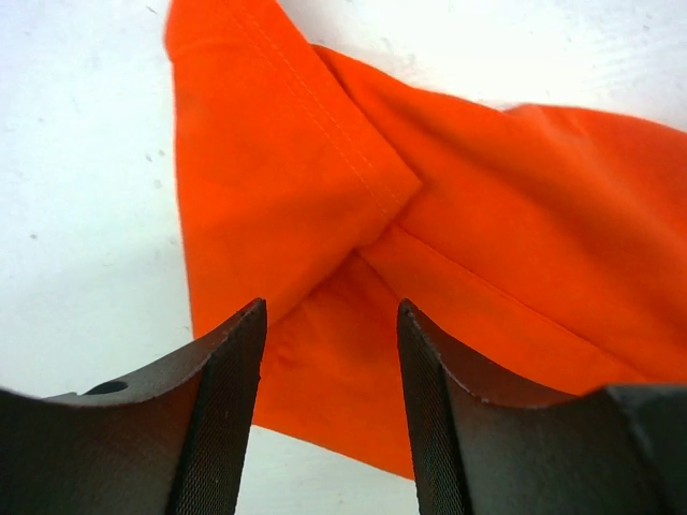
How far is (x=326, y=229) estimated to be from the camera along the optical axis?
181 millimetres

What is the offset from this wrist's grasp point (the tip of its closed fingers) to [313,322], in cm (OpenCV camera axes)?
(-1.0, 0.6, 5.6)

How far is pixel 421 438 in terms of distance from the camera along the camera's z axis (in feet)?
0.356

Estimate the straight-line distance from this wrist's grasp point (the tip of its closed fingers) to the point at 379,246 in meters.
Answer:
0.054

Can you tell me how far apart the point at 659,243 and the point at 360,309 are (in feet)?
0.417

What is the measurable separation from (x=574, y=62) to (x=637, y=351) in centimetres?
12.9

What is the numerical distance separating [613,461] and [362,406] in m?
0.180

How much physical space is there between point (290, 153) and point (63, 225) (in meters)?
0.147

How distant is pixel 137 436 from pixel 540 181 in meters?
0.162

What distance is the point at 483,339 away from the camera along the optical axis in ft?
0.615

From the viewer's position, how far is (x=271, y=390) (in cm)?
21.9

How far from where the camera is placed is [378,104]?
17.8 centimetres

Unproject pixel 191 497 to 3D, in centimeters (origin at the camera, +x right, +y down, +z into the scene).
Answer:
(-3.2, 4.7, 8.3)

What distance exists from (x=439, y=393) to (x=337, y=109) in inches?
5.09

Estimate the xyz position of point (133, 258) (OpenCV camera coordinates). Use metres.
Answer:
(-0.120, -0.002, 0.229)

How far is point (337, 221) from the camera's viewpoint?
0.589ft

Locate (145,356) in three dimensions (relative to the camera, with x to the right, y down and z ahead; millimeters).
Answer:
(-119, 56, 242)

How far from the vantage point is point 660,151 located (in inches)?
6.82

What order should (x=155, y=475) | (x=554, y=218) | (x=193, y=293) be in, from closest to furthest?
(x=155, y=475) < (x=554, y=218) < (x=193, y=293)

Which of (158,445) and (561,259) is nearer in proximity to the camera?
(158,445)

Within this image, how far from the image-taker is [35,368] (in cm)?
25.6

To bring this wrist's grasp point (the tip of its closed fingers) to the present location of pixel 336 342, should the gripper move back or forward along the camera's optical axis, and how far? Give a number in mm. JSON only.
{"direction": "forward", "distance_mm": 56}

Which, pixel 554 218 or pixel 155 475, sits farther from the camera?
pixel 554 218

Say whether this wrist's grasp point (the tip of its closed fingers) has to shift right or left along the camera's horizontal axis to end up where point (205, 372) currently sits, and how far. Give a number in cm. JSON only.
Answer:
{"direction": "left", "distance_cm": 2.3}

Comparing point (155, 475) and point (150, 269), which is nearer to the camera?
point (155, 475)

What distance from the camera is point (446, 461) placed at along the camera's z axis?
8.1 centimetres

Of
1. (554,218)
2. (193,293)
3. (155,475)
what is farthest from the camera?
(193,293)
